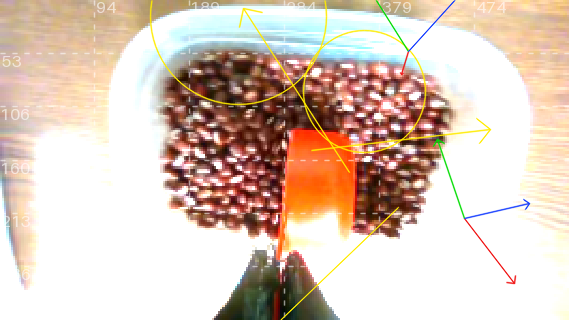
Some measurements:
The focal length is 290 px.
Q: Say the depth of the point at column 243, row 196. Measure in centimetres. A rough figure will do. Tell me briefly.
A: Somewhere near 15 centimeters.
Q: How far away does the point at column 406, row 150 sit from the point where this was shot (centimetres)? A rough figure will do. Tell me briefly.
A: 15 centimeters or so.
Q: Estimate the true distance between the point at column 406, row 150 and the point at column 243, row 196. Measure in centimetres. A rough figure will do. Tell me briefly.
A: Roughly 9 centimeters in a straight line.
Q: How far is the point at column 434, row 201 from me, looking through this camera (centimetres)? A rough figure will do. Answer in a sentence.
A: The camera is 19 centimeters from the point at column 434, row 201.
